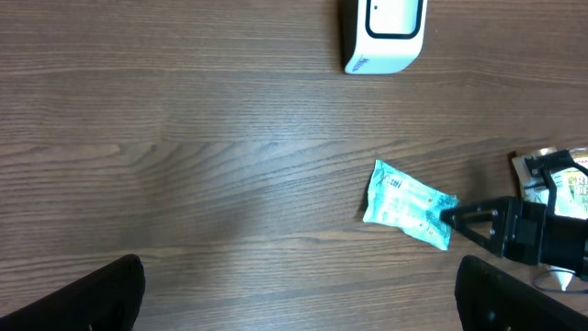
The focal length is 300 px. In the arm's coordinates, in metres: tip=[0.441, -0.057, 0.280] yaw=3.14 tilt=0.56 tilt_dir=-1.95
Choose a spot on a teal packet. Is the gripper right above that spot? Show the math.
Teal packet: pixel (407, 203)
Spot straight below the gripper: (242, 206)
Error right in the image ≈ 0.224 m
Error up in the image ≈ 0.003 m
Image right, in the arm's axes = (cos(yaw), sin(yaw)) = (cos(3.14), sin(3.14)) = (-1.000, 0.002)
Image up, in the arm's axes = (-sin(yaw), cos(yaw)) = (-0.002, -1.000)
Move = error right × image right + error up × image up = 0.224 × (-1.000, 0.002) + 0.003 × (-0.002, -1.000) = (-0.224, -0.003) m
Goal = tip + move = (0.441, -0.057) + (-0.224, -0.003) = (0.217, -0.060) m
Distance to move = √((-0.224)² + (-0.003)²) = 0.224 m
Lined up (within 0.02 m)? 0.224 ≥ 0.02, so no
